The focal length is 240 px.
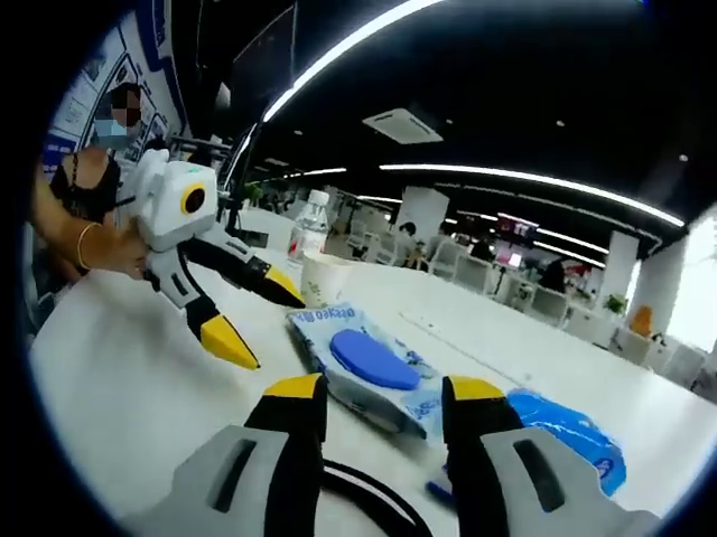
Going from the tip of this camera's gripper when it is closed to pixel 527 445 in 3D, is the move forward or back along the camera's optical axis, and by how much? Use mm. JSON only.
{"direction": "back", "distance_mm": 83}

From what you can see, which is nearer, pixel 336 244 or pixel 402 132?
pixel 402 132

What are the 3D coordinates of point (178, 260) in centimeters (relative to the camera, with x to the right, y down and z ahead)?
(-16.8, -1.0, 14.5)

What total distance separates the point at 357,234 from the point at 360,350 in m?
5.070

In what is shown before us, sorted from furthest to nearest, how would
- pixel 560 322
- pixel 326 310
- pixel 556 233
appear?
pixel 556 233 > pixel 560 322 > pixel 326 310

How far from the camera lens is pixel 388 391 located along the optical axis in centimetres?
19.1

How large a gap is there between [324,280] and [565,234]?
5692 millimetres

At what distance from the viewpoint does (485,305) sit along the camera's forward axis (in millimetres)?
736

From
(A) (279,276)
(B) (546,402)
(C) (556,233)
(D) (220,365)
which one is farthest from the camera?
(C) (556,233)

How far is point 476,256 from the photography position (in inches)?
98.13

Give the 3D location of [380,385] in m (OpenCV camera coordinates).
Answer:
(0.000, 0.102, 0.197)

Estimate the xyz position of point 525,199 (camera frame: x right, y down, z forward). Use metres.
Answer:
(3.294, -1.641, 4.526)

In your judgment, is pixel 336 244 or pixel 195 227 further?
pixel 336 244

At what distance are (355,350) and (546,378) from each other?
0.318 m

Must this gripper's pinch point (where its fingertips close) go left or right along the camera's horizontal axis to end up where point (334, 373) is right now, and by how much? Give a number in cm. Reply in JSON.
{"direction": "left", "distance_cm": 4.9}

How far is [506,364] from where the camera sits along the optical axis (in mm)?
328

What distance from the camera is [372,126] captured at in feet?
11.658

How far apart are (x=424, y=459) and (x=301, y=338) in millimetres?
171

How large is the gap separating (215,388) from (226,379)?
1.6cm

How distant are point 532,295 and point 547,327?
1838 mm

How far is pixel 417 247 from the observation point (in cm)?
365.1

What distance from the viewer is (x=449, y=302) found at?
25.62 inches

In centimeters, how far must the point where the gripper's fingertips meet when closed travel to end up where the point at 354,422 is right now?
7.7

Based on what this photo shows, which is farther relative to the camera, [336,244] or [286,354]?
[336,244]

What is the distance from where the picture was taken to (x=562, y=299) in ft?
6.149

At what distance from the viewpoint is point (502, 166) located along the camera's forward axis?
368.4 cm

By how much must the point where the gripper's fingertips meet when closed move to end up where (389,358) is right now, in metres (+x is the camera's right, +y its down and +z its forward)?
(-0.002, 0.037, 0.115)
